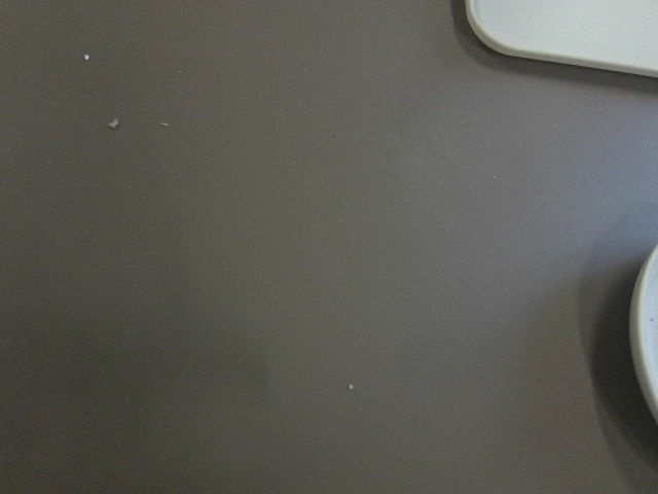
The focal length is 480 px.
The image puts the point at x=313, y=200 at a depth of 0.290 m.
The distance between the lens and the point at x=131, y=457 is 0.233 m.
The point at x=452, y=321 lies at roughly 0.283 m from the camera.
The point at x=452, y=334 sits 0.281 m from the camera.
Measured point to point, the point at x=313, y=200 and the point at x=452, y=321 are 0.110 m apart.
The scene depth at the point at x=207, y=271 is 0.266 m.
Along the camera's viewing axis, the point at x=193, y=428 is 0.242 m out.
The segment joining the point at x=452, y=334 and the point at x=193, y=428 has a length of 0.152 m.
